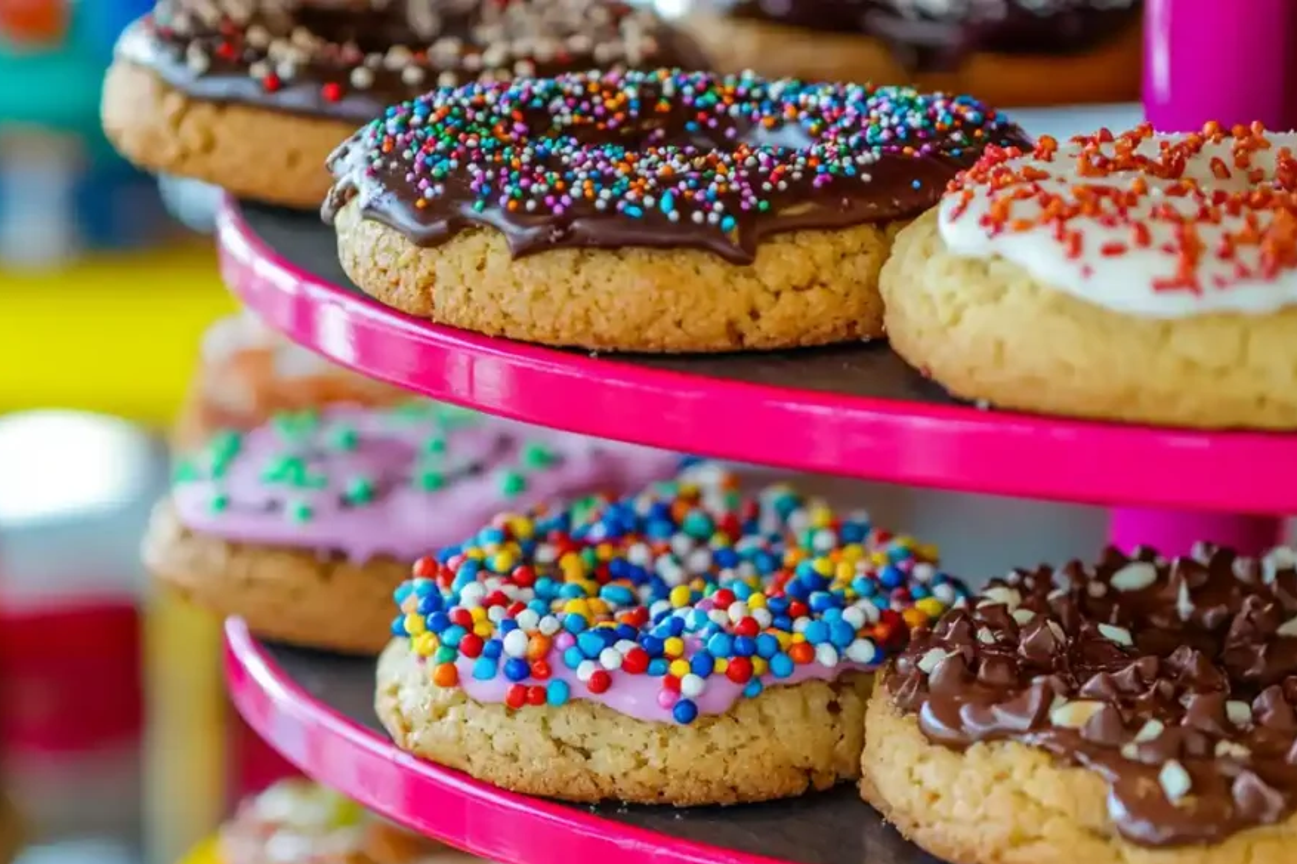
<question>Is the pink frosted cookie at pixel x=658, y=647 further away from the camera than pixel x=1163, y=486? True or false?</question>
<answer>true</answer>
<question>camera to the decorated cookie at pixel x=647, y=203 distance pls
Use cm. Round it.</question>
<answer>about 42 cm</answer>
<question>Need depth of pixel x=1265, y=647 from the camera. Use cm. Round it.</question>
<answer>about 44 cm</answer>
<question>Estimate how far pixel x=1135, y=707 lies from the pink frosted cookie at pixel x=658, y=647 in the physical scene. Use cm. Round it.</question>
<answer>about 7 cm</answer>
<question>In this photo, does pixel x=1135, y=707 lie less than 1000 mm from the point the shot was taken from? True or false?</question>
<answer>true</answer>
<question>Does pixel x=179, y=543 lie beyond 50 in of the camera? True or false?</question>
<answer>false</answer>
